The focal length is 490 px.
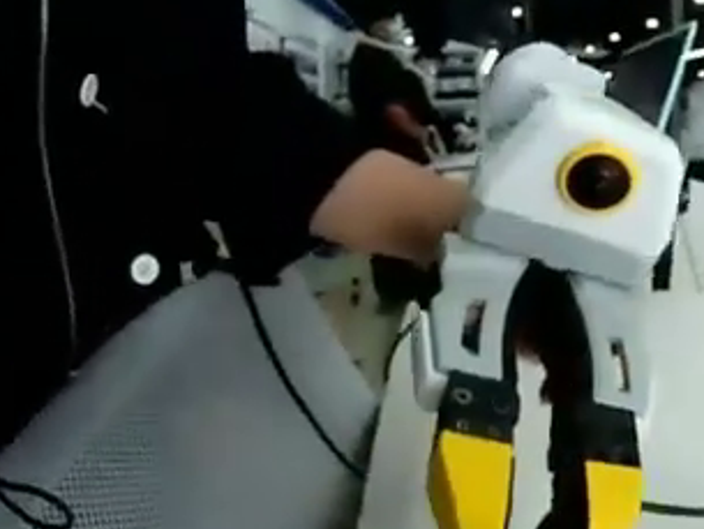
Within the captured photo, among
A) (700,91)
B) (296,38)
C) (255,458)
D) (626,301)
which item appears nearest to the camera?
(626,301)

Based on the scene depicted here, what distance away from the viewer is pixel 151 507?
0.199 meters

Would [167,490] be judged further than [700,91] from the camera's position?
No

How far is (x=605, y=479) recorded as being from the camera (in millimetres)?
118

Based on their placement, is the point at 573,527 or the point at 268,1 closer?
the point at 573,527

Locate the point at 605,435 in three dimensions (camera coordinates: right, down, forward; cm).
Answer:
(7.8, 5.2, 12.9)

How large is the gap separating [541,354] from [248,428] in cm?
17.7

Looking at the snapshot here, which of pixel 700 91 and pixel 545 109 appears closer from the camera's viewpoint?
pixel 545 109

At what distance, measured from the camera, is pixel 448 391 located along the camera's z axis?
14.0 centimetres

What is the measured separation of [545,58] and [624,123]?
48mm

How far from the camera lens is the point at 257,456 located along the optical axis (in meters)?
0.271

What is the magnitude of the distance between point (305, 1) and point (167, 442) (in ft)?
13.171

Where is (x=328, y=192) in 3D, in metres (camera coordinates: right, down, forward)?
(-0.016, -0.045, 0.311)

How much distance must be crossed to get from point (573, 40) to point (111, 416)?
570.1 centimetres

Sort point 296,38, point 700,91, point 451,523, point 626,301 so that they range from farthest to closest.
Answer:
point 700,91 → point 296,38 → point 626,301 → point 451,523

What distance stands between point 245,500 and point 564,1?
18.042 ft

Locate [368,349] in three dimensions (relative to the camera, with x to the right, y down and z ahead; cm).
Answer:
(7.2, 38.6, 221.5)

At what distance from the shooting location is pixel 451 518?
0.114 metres

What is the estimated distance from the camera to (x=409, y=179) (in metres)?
0.308

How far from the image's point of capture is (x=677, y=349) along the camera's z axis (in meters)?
0.420

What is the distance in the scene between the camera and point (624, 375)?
5.84 inches

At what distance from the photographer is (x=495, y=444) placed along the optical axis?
12.6 cm

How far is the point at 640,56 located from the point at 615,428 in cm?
77.3
